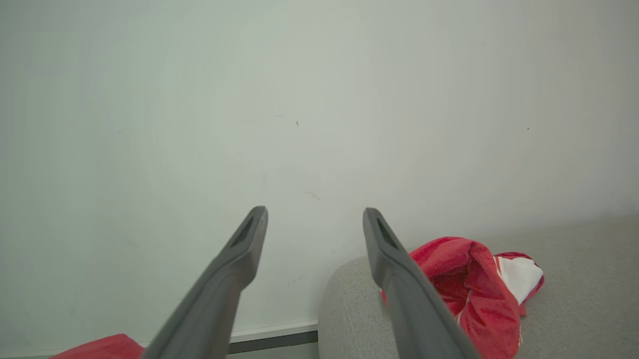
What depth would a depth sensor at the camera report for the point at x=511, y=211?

24.6 in

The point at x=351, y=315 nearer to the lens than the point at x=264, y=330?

yes

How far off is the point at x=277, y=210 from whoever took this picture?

22.3 in

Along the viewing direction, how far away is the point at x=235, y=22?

17.5 in

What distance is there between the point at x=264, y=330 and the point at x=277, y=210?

13.8 in

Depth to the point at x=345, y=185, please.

22.2 in

